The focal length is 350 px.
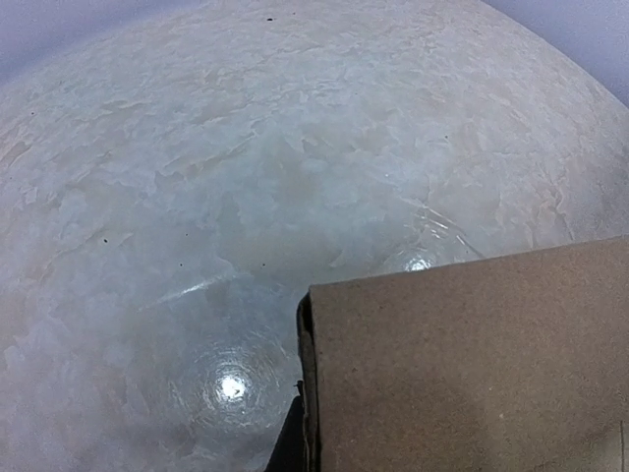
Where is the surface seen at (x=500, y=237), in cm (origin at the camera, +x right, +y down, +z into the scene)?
(12.8, 0.1, 21.7)

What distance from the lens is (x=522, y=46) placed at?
0.410 metres

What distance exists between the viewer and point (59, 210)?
0.678ft

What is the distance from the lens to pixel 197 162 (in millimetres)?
235

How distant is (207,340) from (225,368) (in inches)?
0.70

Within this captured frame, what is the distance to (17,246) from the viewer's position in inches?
7.42

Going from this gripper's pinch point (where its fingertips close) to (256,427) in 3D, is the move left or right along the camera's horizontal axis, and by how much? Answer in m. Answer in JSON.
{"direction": "left", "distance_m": 0.030}

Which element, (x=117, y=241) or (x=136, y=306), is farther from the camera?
(x=117, y=241)

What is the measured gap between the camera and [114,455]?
5.20 inches

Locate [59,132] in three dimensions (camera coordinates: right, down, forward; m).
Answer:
(-0.238, -0.097, 0.251)

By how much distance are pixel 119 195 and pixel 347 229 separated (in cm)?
15.9

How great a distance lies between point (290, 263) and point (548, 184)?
0.752ft

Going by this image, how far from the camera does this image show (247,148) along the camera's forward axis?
24.4 centimetres

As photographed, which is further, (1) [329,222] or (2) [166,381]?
(1) [329,222]

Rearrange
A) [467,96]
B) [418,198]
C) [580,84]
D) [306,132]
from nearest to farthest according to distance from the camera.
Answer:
[418,198], [306,132], [467,96], [580,84]

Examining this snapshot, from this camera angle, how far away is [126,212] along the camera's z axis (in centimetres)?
20.9

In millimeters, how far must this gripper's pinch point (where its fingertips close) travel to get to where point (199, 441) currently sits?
90

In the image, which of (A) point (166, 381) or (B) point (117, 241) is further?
(B) point (117, 241)

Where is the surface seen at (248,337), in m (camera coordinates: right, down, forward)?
(-0.035, 0.052, 0.173)

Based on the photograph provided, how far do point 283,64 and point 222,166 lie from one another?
14.5 centimetres

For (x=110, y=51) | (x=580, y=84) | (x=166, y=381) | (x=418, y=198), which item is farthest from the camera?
(x=580, y=84)

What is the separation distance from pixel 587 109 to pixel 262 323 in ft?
1.529

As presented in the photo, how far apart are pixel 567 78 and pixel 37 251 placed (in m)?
0.642

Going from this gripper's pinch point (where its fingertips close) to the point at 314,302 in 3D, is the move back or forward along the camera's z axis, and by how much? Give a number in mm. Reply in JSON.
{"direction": "back", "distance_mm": 28}

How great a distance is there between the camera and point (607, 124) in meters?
0.326

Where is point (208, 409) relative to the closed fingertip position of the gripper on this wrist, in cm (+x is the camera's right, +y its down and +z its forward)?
(-5.4, 3.5, 5.8)

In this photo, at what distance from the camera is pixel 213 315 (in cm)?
17.8
